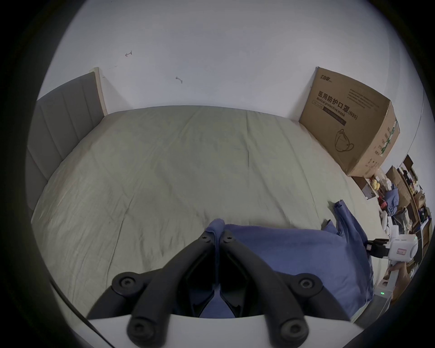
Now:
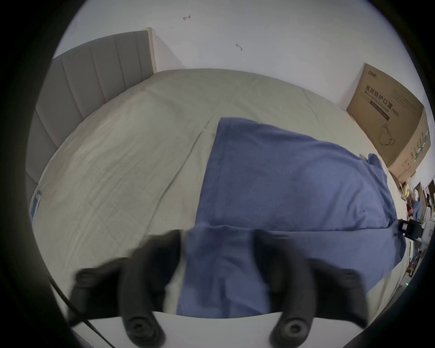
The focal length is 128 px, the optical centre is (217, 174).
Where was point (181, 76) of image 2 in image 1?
[122, 125]
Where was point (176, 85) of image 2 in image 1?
[114, 143]
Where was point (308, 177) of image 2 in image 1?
hidden
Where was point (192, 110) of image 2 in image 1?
[119, 187]
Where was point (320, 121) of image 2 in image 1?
[252, 161]
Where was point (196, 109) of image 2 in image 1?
[123, 185]
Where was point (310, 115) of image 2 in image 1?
[239, 157]
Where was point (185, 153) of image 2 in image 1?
[115, 239]
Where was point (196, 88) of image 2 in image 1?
[129, 148]
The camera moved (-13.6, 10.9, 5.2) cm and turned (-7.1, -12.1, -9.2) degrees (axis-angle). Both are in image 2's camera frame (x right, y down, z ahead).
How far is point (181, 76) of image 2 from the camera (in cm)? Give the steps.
Same point in image 1: (122, 125)
Lens distortion: too large to triangulate
Depth by eye ≈ 49.6 cm
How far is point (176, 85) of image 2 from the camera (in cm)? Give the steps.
Same point in image 1: (114, 143)
Lens distortion: too large to triangulate
Depth by eye ≈ 40.2 cm
